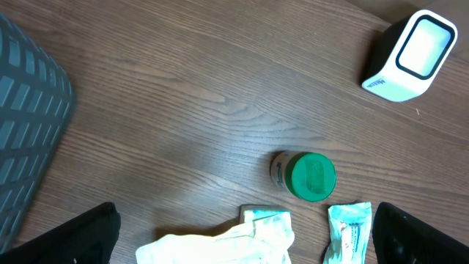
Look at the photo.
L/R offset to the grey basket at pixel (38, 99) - 19.1 cm left
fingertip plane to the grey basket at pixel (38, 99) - 14.8 cm
